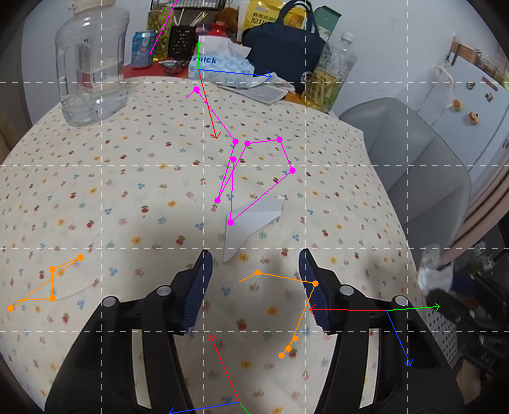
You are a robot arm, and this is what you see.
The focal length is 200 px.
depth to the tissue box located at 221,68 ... 32.4 cm
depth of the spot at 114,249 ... 12.2 cm
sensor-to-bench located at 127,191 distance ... 15.6 cm
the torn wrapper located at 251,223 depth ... 17.1 cm
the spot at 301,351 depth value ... 11.5 cm
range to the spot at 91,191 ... 14.2 cm
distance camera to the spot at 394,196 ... 45.8 cm
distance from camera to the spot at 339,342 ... 4.8 cm
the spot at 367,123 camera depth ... 44.9 cm
